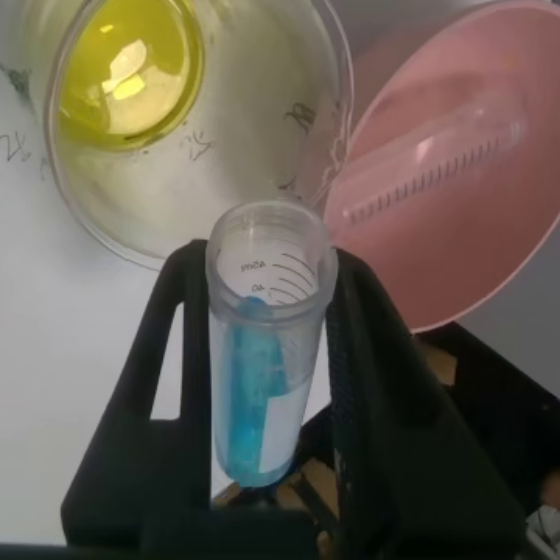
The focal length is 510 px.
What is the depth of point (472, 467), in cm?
7.1
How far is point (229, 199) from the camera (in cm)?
25.8
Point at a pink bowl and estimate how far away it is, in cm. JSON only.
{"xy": [450, 243], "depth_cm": 28.1}
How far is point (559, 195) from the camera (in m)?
0.25
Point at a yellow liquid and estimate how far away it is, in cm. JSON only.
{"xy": [131, 77], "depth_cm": 20.3}
